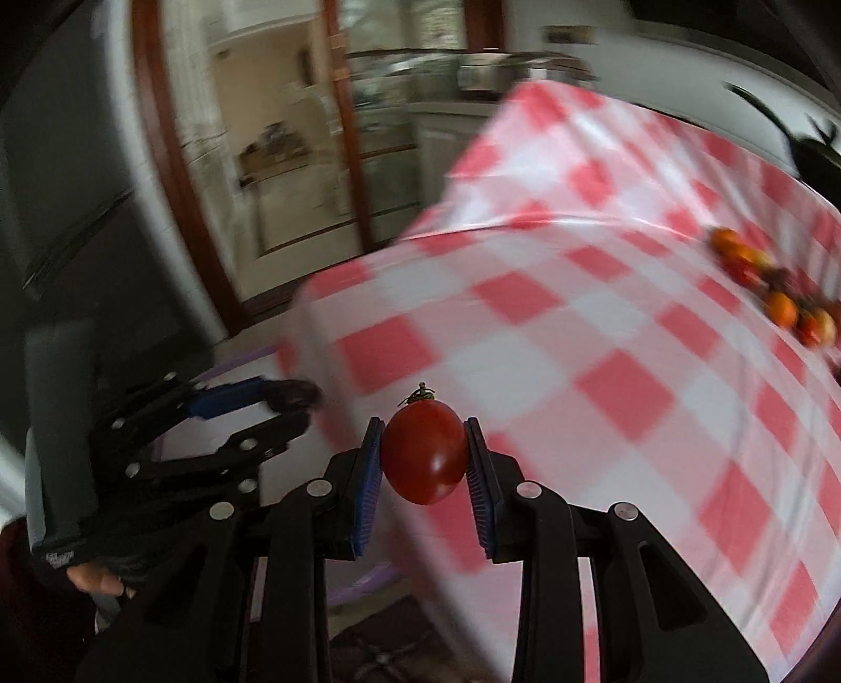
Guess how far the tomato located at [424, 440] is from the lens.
10.1cm from the camera.
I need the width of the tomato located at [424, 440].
I'd put it at 3.2cm.
